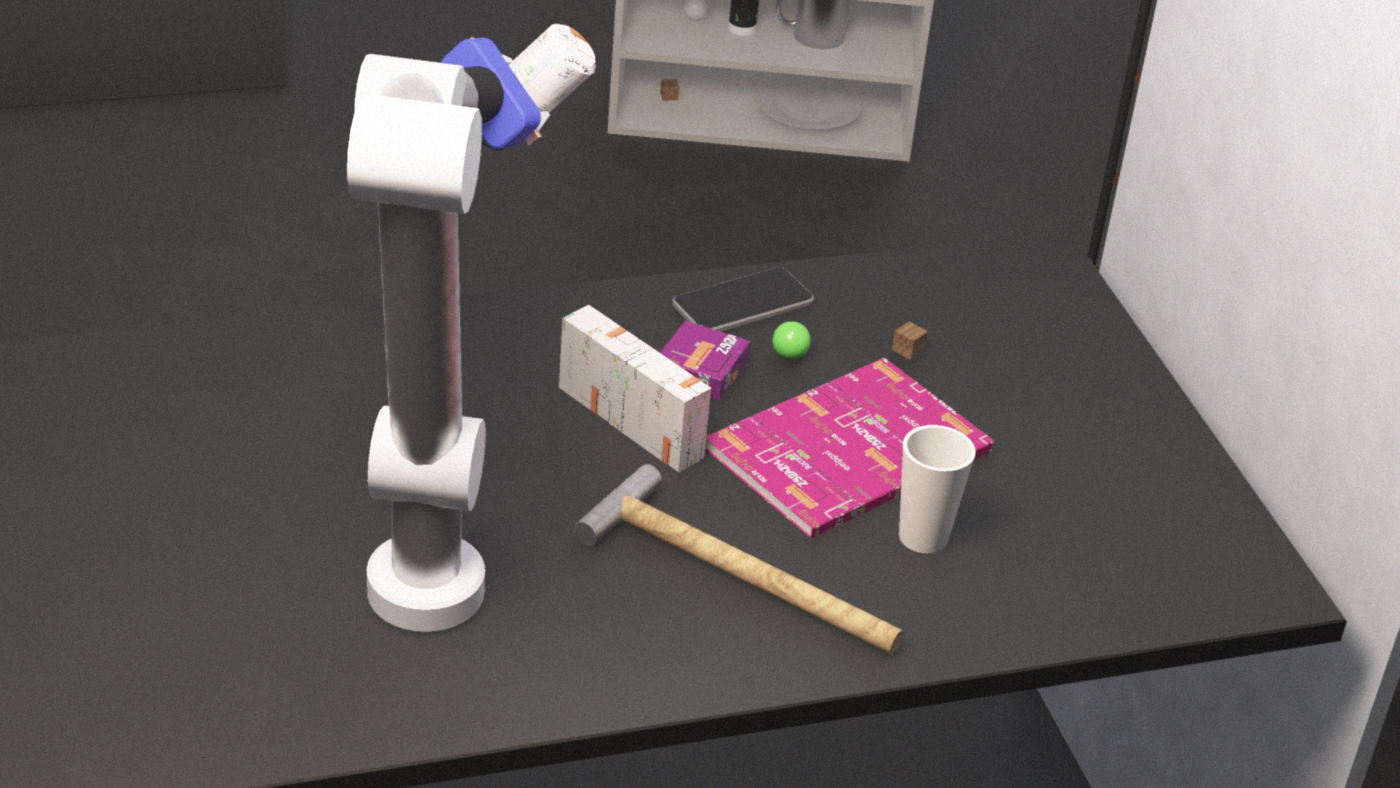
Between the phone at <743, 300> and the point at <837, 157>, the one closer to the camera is the phone at <743, 300>.
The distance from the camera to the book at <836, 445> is 2.45 metres.
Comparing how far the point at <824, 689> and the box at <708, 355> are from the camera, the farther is the box at <708, 355>.
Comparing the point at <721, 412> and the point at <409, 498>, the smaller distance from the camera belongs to the point at <409, 498>.
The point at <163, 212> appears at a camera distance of 3.93 metres.
